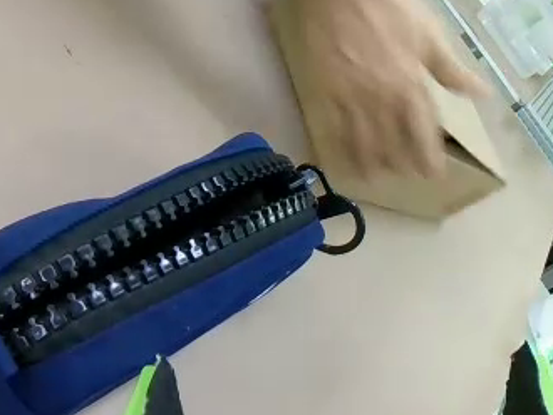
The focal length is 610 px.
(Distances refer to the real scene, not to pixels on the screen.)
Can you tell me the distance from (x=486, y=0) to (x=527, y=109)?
612 millimetres

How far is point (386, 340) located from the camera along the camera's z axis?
1.511ft

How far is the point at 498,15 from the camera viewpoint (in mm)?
2075

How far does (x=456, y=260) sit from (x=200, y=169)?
0.410 m

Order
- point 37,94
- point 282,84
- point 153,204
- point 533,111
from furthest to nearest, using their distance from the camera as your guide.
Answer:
point 533,111
point 282,84
point 37,94
point 153,204

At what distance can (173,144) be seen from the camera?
1.357 feet

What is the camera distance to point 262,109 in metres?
0.507

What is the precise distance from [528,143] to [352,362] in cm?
75.5

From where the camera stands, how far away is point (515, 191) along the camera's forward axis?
2.751 ft

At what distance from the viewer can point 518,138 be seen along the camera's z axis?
986 millimetres

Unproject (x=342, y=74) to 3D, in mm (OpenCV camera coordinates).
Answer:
(48, -97, 433)

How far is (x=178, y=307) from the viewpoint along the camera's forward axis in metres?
0.245

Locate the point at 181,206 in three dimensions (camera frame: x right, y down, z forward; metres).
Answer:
(-0.039, 0.000, 0.249)

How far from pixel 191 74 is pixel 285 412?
262 millimetres

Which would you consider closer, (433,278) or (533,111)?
(433,278)

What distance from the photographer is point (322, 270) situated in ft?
1.488

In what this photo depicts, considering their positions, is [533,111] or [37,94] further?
[533,111]

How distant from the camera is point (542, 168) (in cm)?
100.9

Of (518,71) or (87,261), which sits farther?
(518,71)

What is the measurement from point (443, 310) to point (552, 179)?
598 millimetres

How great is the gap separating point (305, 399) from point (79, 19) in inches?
12.01

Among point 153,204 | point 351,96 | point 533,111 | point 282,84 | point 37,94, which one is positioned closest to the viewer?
point 153,204

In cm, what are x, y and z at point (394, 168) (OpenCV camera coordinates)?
(9.2, -3.0, 46.7)
